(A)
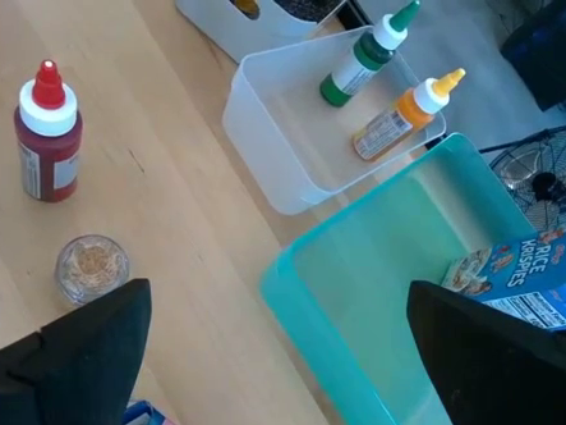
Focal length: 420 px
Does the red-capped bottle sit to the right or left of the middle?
left
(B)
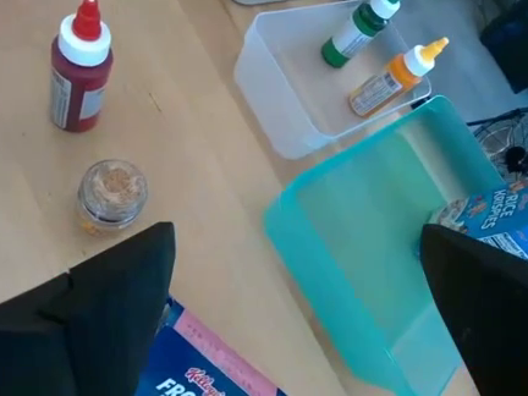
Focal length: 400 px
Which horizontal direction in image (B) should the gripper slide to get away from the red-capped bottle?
right
